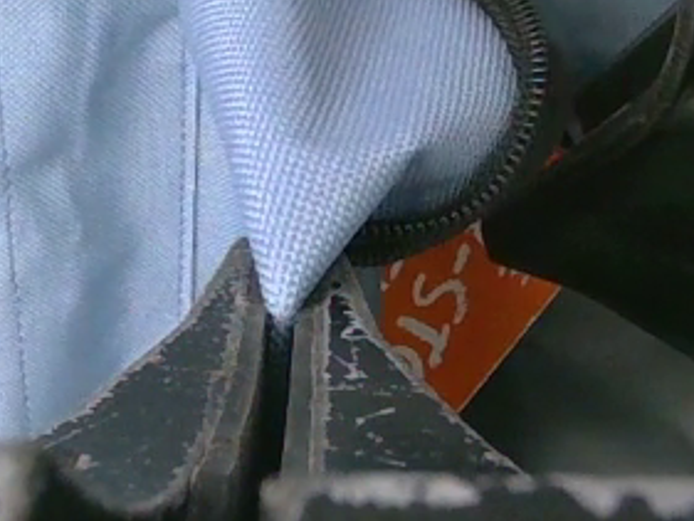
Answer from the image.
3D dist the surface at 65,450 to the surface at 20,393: 12.7 centimeters
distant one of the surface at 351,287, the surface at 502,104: the surface at 502,104
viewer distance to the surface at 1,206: 19.3 centimeters
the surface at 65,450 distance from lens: 8.0 centimeters
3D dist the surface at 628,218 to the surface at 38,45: 11.9 centimeters
